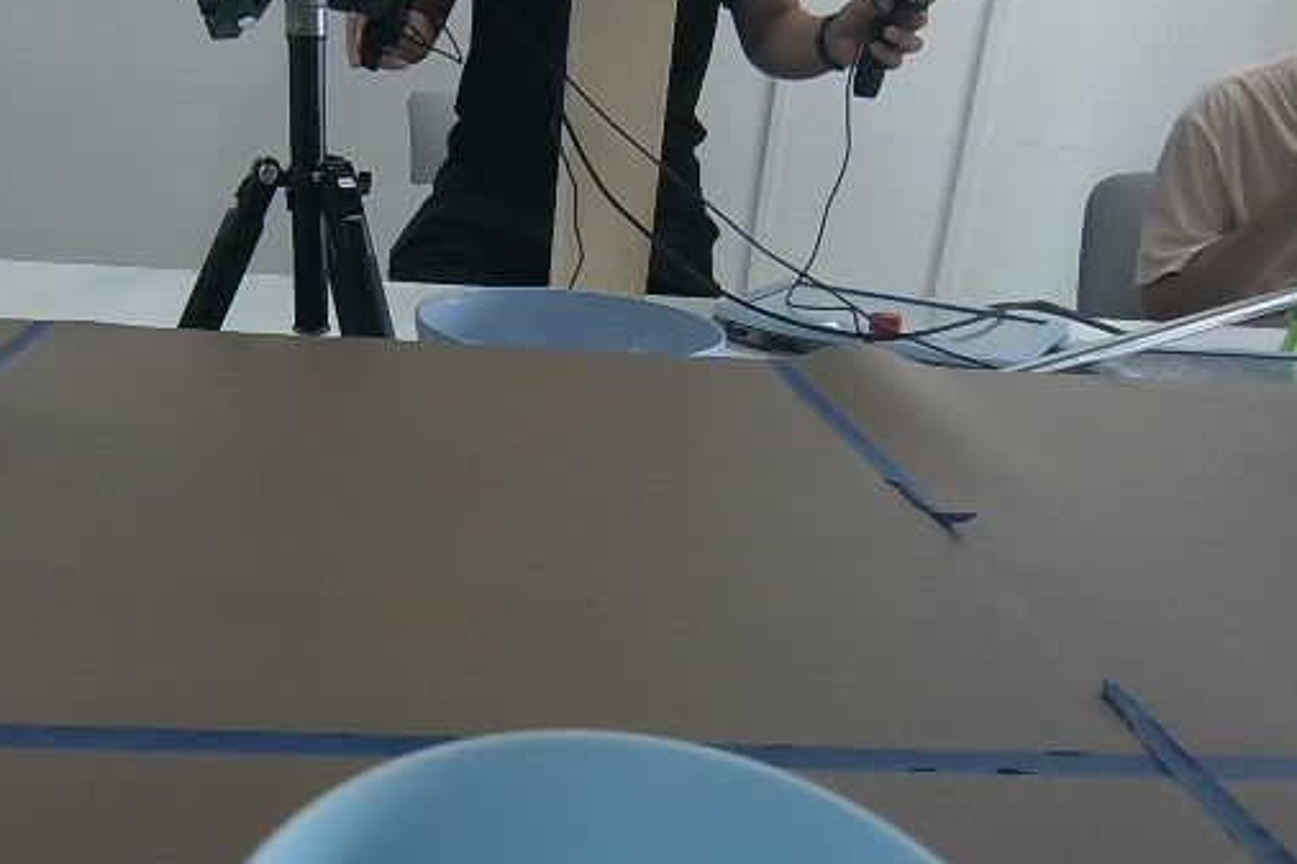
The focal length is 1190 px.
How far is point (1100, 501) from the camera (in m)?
0.491
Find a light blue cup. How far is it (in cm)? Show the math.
Position in the image: (588, 321)
Edge pixels: (416, 311), (718, 327)
Apparent span = √((718 - 416)² + (327 - 311)²) = 302 px
Real span ≈ 19.6 cm
Depth = focal length · real span / apparent span = 1190 · 19.6 / 302 = 77.2 cm
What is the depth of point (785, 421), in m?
0.565
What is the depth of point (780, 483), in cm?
48.5
